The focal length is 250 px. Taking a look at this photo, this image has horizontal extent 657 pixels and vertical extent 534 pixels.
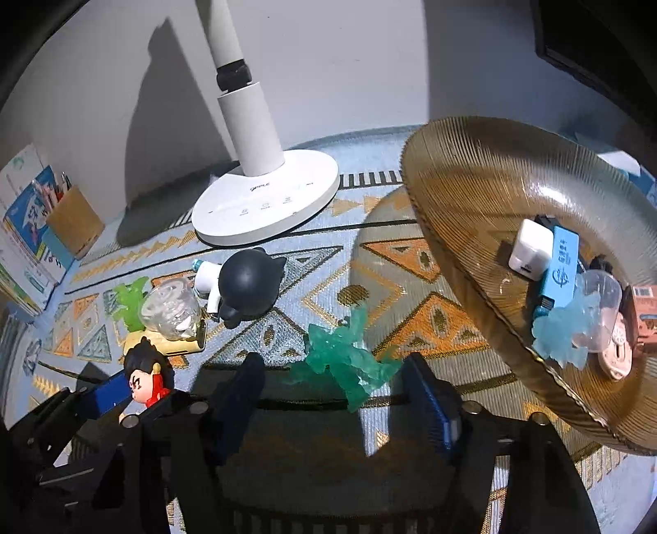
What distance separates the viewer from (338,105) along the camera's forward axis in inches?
9.57

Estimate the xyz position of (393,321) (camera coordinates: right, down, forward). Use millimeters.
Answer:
(35, 17, 137)

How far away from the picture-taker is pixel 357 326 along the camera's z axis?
13.2 centimetres

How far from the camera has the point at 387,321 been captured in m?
0.138

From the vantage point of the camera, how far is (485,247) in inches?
6.10

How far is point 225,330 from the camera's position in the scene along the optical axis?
0.499 feet

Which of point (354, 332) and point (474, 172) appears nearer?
point (354, 332)

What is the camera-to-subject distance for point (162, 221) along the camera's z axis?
26.7 cm

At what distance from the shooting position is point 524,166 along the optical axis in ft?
0.537

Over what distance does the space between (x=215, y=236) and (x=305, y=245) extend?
77 mm

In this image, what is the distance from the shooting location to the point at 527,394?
9.5 centimetres

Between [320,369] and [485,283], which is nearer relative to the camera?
[320,369]

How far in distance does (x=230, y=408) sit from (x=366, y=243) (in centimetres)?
13.9

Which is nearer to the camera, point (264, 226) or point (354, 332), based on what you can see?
point (354, 332)

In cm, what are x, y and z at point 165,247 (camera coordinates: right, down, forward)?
(-17.9, -4.7, 22.8)

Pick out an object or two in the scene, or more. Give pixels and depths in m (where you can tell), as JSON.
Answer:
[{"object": "ribbed amber glass bowl", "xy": [451, 197]}, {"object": "white charger", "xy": [529, 250], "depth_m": 0.119}, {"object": "blue USB stick", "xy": [560, 267]}]

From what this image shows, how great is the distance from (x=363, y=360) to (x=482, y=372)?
0.064 m

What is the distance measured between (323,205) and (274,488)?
0.200 meters
